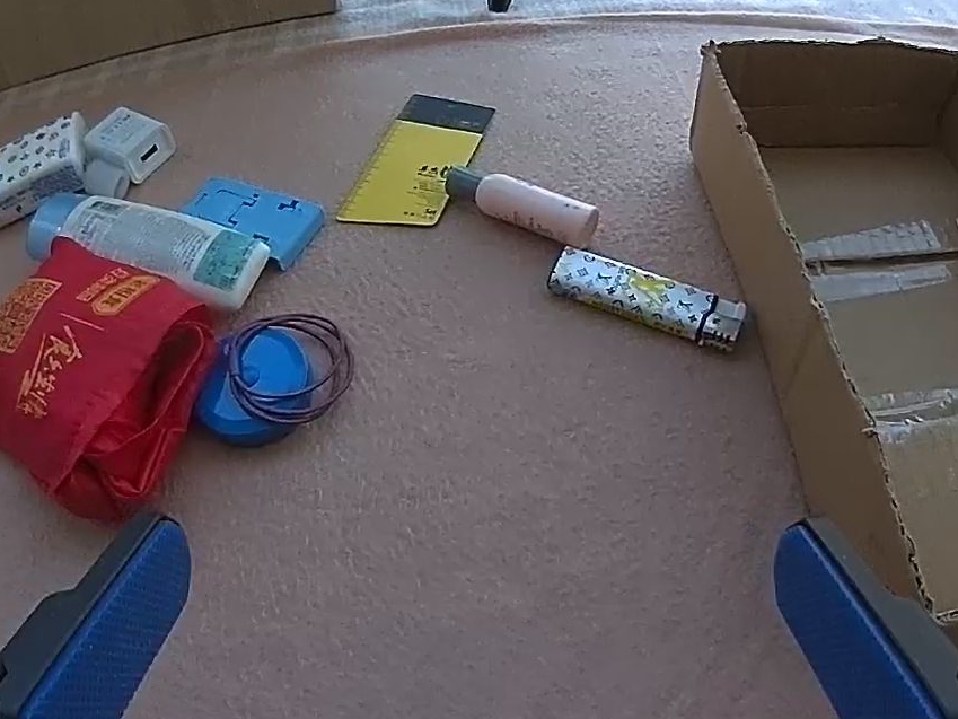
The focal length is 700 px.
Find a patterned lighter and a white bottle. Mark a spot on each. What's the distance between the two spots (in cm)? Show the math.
Patterned lighter: pixel (611, 286), depth ≈ 28.1 cm
White bottle: pixel (216, 261), depth ≈ 28.9 cm
Difference across the image ≈ 16.9 cm
Depth difference = 28.9 - 28.1 = 0.8 cm
Total distance = √(difference across the image² + depth difference²) = √(16.9² + 0.8²) = 16.9 cm
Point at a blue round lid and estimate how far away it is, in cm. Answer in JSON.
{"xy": [59, 204], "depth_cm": 31.5}
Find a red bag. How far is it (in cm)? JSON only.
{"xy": [90, 362], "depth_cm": 23.6}
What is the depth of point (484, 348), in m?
0.28
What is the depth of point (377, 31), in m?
0.43
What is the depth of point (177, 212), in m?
0.31
